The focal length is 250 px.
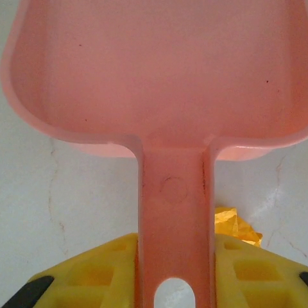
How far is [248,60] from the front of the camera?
0.453 feet

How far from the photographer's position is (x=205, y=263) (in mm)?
78

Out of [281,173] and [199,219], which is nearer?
[199,219]

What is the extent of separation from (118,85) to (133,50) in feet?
0.074

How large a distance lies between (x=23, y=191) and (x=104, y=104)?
9.2 centimetres

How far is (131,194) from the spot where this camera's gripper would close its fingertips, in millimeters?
92

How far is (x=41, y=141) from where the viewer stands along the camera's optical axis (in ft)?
0.574

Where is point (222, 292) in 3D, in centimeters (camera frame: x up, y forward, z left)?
(-3.6, 6.3, -1.7)

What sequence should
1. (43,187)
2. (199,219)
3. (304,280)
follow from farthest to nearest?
(43,187)
(199,219)
(304,280)

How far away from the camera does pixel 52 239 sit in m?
0.181

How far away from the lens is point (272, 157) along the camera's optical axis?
18.5cm

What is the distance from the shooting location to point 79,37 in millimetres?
140

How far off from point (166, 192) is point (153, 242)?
0.054 ft

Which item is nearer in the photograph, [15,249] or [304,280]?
[304,280]

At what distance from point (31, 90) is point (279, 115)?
0.118 metres

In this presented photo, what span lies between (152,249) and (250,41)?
0.413 ft

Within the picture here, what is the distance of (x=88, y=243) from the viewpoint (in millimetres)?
183

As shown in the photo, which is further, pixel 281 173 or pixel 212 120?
pixel 281 173

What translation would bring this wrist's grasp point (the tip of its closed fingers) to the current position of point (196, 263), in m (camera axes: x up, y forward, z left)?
(0.000, -0.015, -0.005)

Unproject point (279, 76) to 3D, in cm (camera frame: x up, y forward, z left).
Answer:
(4.2, 13.1, -6.8)

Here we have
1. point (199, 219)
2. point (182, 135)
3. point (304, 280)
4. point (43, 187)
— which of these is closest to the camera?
point (304, 280)

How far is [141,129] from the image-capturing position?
0.431ft

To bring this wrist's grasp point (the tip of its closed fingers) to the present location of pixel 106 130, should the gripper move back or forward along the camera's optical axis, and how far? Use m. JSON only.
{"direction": "forward", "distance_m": 0.036}

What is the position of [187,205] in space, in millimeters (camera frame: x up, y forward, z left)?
(-17, 81, -11)

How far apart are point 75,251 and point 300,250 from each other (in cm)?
17.4

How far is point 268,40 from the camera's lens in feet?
0.452

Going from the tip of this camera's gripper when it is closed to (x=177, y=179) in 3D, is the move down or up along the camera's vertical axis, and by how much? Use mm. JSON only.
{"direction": "up", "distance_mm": 26}
